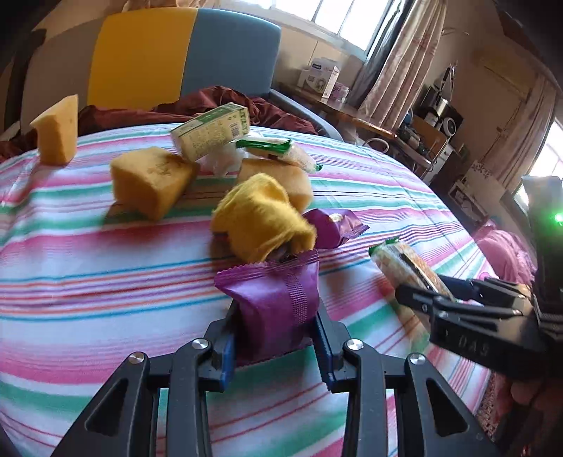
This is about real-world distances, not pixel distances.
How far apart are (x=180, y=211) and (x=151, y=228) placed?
3.0 centimetres

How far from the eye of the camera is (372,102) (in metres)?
1.18

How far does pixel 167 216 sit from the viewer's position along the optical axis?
0.16 m

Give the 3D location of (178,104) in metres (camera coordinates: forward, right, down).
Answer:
(0.377, -0.222, -0.318)

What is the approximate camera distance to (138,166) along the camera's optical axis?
13.7 centimetres

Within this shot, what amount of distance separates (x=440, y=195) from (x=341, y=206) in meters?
2.48

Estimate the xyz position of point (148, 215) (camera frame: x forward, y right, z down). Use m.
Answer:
(0.150, -0.101, -0.024)

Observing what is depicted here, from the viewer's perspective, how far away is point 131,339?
0.09 meters

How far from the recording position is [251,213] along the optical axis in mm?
117

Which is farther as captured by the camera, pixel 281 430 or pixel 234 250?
pixel 234 250

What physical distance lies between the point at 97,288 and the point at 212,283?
0.262ft

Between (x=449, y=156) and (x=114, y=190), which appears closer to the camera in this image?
(x=114, y=190)

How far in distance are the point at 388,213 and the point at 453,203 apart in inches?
96.14

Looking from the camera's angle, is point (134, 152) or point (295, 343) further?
point (134, 152)

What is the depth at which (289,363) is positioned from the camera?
0.11 m

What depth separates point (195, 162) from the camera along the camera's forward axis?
18.4 centimetres

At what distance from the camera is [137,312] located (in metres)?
0.10

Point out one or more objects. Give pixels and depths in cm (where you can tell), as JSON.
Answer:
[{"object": "striped tablecloth", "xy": [88, 267]}, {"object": "yellow sock", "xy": [262, 218], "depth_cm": 11.3}, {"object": "lone sponge wedge", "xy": [58, 130]}, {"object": "green-white box", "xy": [211, 132], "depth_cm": 17.2}, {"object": "purple snack packet", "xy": [278, 302], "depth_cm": 9.3}]
